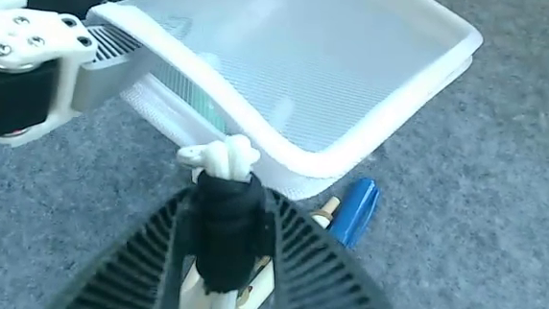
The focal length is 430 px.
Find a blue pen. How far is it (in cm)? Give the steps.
Pixel: (352, 208)
Edges: (340, 202), (370, 218)
Size in the image = √((370 − 340)² + (218 − 202)²) = 34 px
Actual size ≈ 1.8 cm
Depth = focal length × actual size / size in the image = 430 × 1.8 / 34 = 22.8 cm
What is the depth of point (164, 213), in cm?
10.9
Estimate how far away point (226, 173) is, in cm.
11.7
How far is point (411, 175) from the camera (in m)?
0.255
